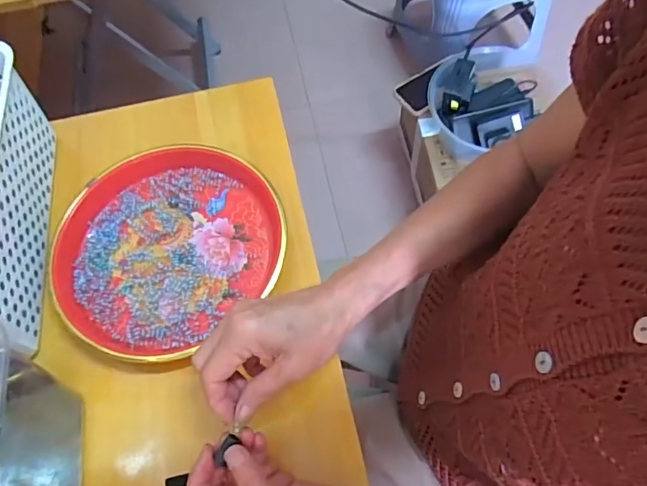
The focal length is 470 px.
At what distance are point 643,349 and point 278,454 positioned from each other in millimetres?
298

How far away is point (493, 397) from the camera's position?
0.321 metres

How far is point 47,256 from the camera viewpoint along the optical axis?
46.4 centimetres

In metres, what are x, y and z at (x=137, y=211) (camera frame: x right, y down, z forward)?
(-0.191, -0.032, 0.488)

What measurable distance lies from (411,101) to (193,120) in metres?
0.540

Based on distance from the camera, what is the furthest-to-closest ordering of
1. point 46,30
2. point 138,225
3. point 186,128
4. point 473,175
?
point 46,30
point 186,128
point 138,225
point 473,175

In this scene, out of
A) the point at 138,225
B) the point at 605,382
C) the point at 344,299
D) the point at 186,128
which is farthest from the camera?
the point at 186,128

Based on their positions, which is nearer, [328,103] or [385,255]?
[385,255]

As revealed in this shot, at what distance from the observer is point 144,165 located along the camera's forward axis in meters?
0.498

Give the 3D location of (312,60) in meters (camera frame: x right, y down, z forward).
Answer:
(-0.028, -0.461, 1.197)

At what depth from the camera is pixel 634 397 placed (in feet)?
0.676

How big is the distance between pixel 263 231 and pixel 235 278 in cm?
5.6

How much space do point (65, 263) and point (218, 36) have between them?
39.74 inches

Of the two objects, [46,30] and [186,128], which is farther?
[46,30]

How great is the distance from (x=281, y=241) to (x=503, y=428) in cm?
26.1

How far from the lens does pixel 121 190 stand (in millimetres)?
500

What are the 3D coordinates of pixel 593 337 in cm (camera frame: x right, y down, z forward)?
(13.0, 4.6, 22.9)

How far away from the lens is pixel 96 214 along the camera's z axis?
49.0cm

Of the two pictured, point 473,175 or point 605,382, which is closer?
point 605,382

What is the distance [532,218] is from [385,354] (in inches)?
10.42

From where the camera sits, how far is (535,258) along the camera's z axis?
264mm

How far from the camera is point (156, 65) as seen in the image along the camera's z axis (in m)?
1.035

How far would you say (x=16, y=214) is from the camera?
1.405ft
